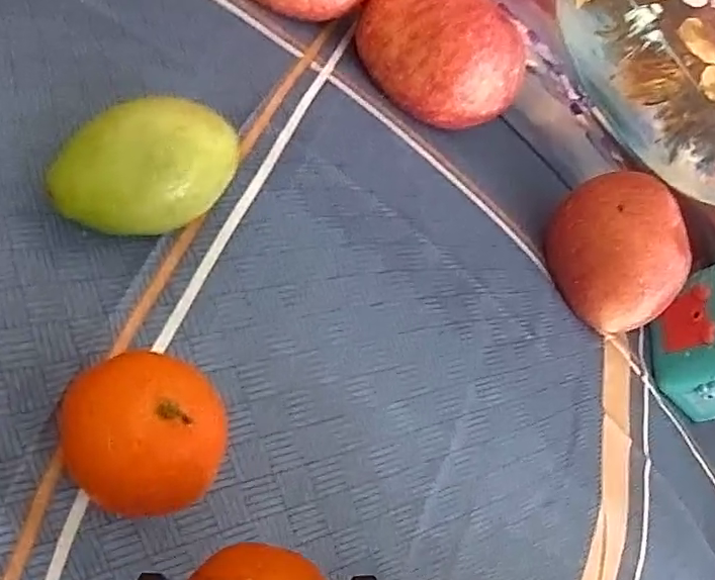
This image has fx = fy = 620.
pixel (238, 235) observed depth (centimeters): 19.4
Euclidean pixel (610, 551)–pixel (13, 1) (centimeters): 32.8
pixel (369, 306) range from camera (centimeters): 21.5
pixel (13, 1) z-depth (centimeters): 18.0
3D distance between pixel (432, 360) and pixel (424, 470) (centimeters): 4.1
